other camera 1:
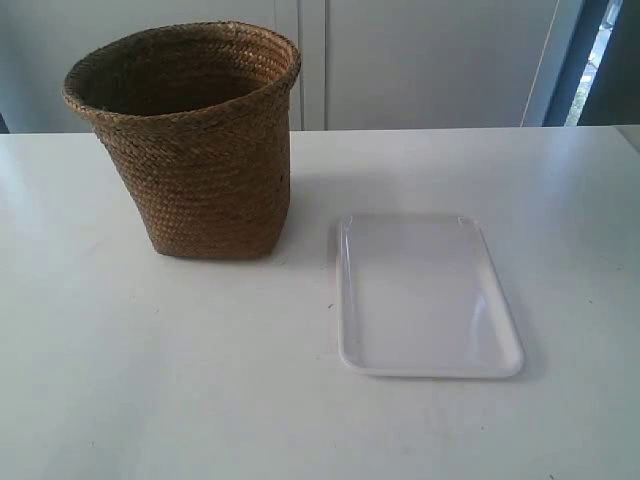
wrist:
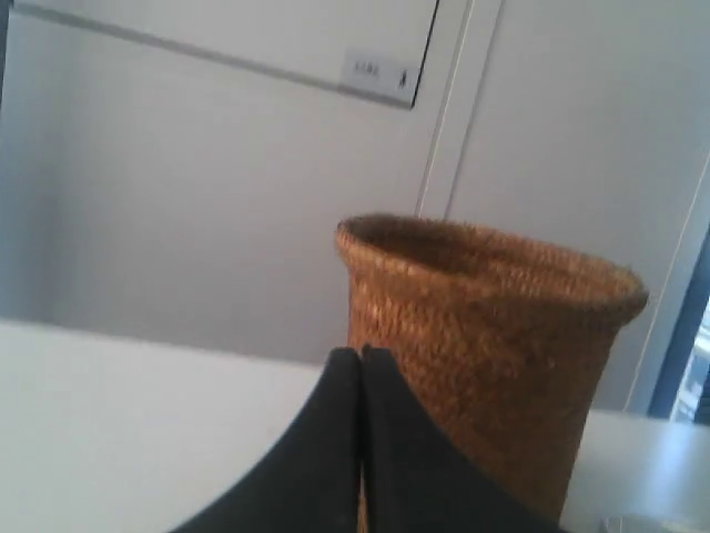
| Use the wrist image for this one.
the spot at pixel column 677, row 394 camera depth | 42.3 inches |
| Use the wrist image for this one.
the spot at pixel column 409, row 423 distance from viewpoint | 3.3 inches |
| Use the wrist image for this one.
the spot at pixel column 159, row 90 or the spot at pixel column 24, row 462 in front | The spot at pixel column 24, row 462 |
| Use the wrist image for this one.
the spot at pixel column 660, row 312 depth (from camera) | 42.5 inches |
